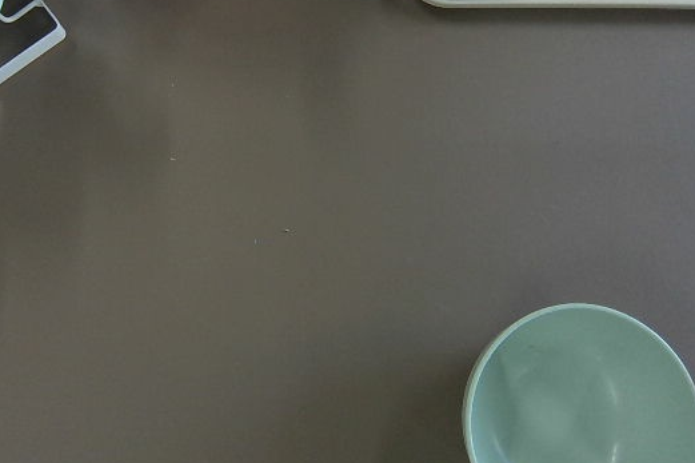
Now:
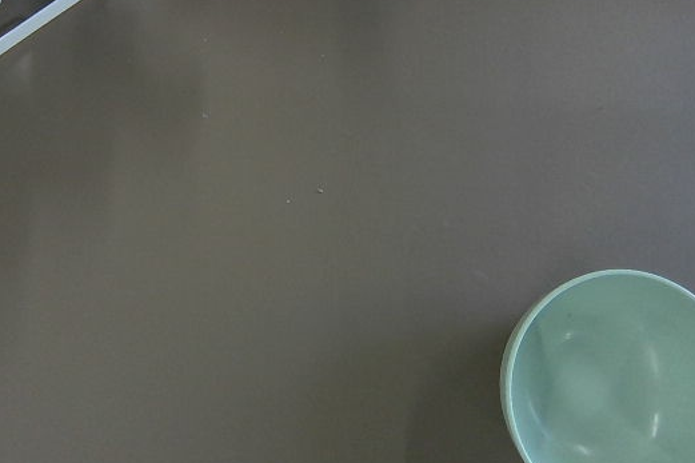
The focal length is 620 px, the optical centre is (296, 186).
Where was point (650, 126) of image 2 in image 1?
[605, 159]
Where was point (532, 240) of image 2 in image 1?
[494, 274]
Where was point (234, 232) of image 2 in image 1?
[202, 274]
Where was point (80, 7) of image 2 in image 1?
[49, 55]
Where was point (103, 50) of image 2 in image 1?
[72, 97]
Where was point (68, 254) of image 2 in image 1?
[40, 299]
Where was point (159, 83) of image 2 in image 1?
[127, 128]
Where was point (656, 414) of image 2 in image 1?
[616, 443]
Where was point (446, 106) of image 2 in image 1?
[407, 144]
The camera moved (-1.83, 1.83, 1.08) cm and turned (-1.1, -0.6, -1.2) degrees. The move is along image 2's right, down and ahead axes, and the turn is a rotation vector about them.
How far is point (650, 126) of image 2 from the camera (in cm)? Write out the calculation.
Same point in image 1: (605, 159)
Lens distortion: small
Corrected for the turn = (605, 159) rotated by (1.1, 0.6, 1.2) degrees = (614, 153)
Parallax in x = 614 − 650 = -36 px
Pixels from centre = 614 − 296 = 318 px
Depth = (focal length × move right − pixels from centre × move ahead) ÷ parallax = (620 × (-1.83) − 318 × 1.08) ÷ (-36) = (-1134.6 − 343.44) ÷ (-36) = -1478.04 ÷ (-36) = 41.1 cm
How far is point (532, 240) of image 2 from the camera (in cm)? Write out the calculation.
Same point in image 1: (494, 274)
Lens distortion: small
Corrected for the turn = (494, 274) rotated by (1.1, 0.6, 1.2) degrees = (499, 266)
Parallax in x = 499 − 532 = -33 px
Pixels from centre = 499 − 296 = 203 px
Depth = (focal length × move right − pixels from centre × move ahead) ÷ parallax = (620 × (-1.83) − 203 × 1.08) ÷ (-33) = (-1134.6 − 219.24) ÷ (-33) = -1353.84 ÷ (-33) = 41.0 cm
